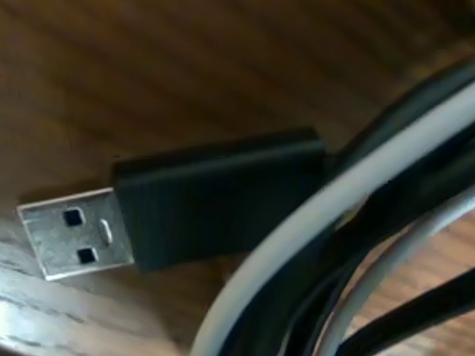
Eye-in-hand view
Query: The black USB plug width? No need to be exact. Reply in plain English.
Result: In reality, the black USB plug is 17 millimeters wide.
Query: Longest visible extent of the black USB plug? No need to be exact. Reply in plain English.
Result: The true length of the black USB plug, not its pixel size, is 45 millimeters.
